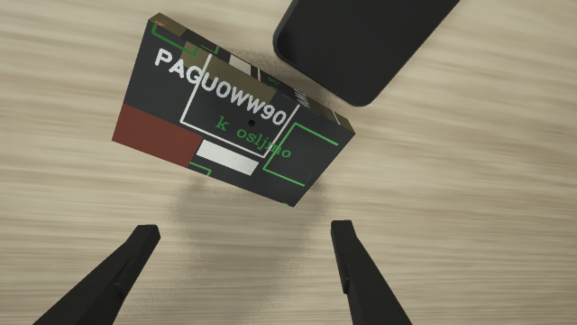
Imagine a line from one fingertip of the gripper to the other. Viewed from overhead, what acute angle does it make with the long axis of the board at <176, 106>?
33 degrees
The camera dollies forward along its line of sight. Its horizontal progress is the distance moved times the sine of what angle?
38 degrees
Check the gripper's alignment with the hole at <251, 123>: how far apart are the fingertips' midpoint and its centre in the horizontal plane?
1.2 cm
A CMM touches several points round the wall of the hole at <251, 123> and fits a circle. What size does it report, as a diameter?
0.4 cm
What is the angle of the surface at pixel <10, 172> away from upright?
90 degrees
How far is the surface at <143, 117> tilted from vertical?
90 degrees
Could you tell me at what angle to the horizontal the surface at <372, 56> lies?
0 degrees
